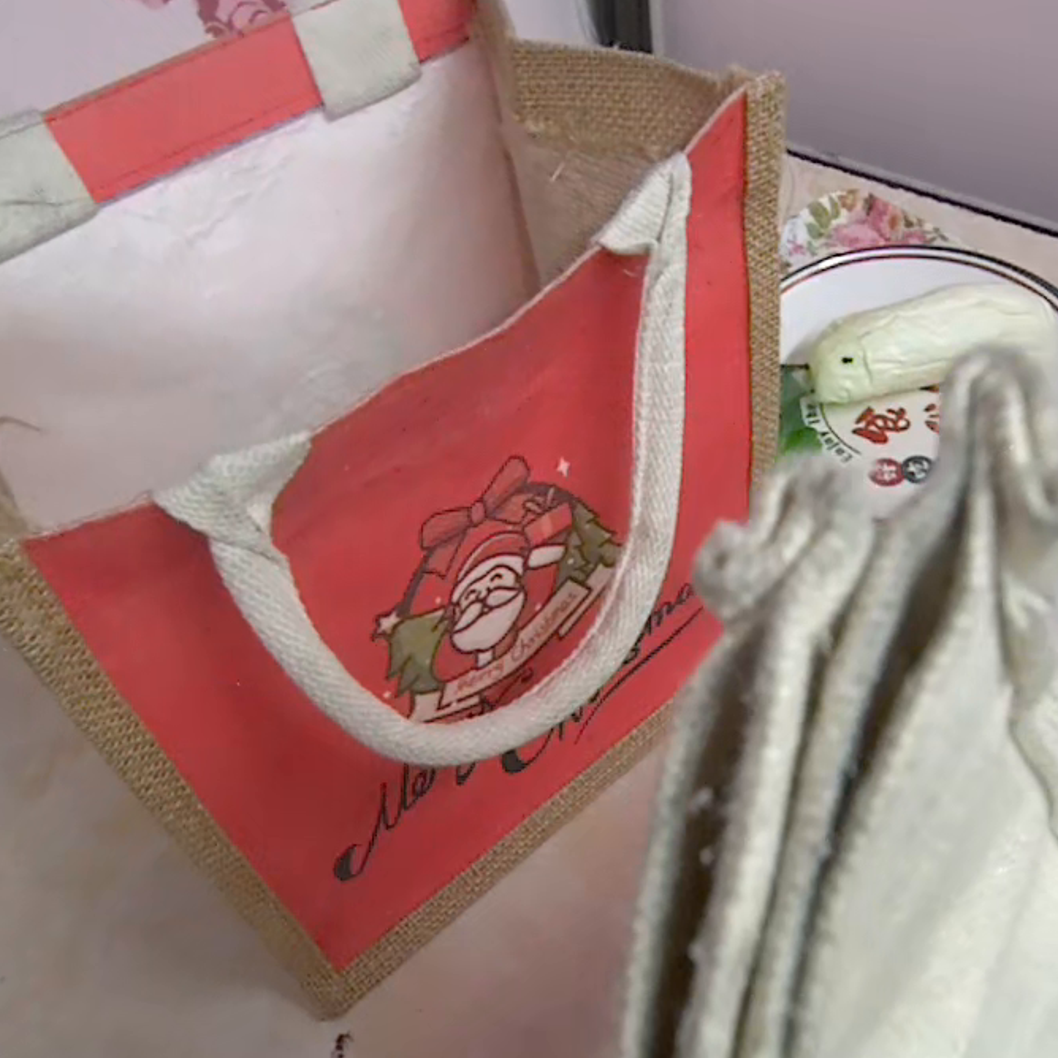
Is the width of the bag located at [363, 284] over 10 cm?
Yes
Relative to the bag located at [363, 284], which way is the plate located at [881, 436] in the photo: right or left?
Right
